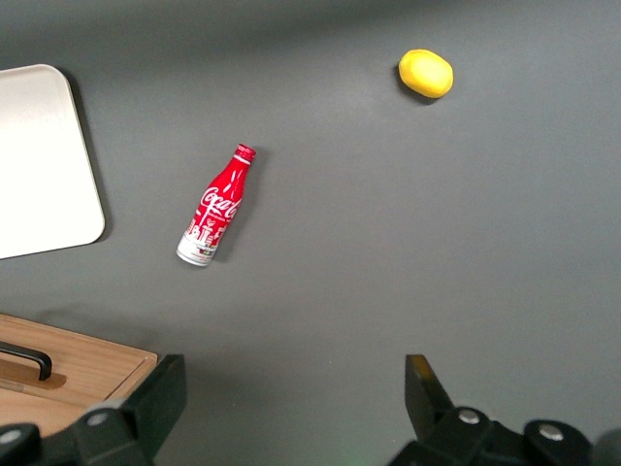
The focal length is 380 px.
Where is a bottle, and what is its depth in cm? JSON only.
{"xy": [218, 204], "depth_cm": 54.0}
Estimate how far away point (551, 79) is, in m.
0.57
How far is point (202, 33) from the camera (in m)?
0.55
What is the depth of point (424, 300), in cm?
62.0
